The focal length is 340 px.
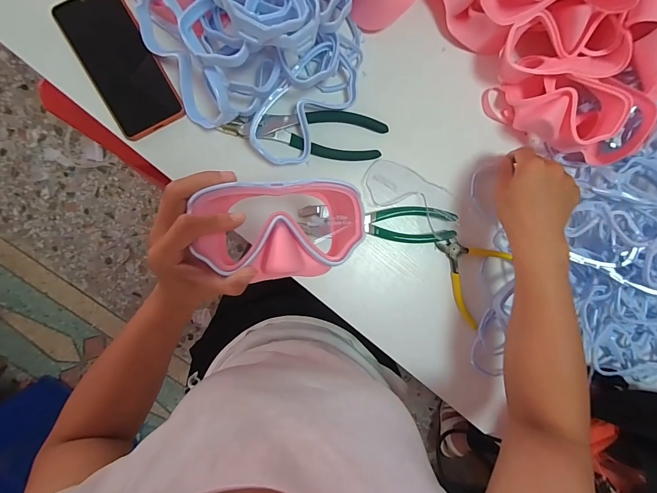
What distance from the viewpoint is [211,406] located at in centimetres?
27.7

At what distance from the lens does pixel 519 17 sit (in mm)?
381

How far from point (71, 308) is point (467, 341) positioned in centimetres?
128.0

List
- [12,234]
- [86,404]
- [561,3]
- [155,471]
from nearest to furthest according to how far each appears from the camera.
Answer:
1. [155,471]
2. [86,404]
3. [561,3]
4. [12,234]

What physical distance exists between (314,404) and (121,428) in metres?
0.208

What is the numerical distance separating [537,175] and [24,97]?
1488 mm

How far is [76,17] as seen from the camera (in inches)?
14.81

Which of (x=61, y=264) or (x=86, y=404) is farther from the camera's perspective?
(x=61, y=264)

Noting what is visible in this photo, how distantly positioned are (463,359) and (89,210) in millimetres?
1235

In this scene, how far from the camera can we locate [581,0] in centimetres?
36.1

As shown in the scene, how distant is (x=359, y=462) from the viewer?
0.795ft

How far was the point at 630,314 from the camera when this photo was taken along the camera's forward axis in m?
0.444

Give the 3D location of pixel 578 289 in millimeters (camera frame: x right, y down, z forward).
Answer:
(339, 58, 457)

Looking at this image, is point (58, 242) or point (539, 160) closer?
point (539, 160)

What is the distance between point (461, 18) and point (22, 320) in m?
1.553

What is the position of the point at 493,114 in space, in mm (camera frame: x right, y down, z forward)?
(218, -175, 446)

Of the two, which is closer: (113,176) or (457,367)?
(457,367)

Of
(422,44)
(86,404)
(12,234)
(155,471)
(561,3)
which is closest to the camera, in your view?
(155,471)

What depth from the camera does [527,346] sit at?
1.125ft

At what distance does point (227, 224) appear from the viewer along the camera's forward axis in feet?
0.873

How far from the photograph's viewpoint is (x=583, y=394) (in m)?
0.326

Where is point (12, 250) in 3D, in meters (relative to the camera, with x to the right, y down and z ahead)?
(-1.068, 0.014, 1.138)

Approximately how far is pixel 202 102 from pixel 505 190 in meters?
0.363
